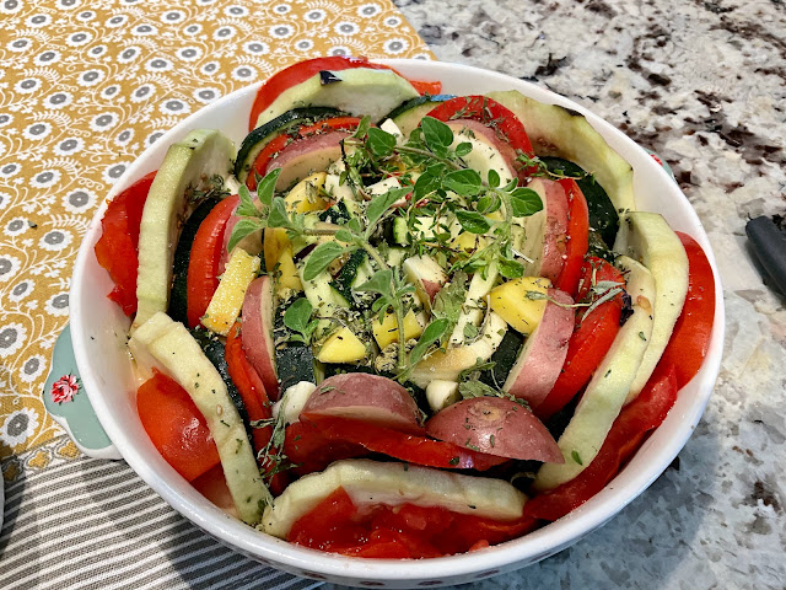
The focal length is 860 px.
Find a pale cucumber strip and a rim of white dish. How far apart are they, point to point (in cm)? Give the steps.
Pale cucumber strip: at (393, 493), depth ≈ 31.3 cm
Rim of white dish: at (414, 566), depth ≈ 30.1 cm
Gap across the image ≈ 2.4 cm
Depth gap = 31.3 − 30.1 = 1.2 cm
Straight-line distance = √(gap across the image² + depth gap²) = √(2.4² + 1.2²) = 2.7 cm
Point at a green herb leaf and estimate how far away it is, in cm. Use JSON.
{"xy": [451, 299], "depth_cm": 34.5}
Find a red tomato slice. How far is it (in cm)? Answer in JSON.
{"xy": [398, 530], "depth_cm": 32.4}
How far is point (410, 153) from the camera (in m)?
0.385
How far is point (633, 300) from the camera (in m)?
0.345
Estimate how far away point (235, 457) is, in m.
0.330
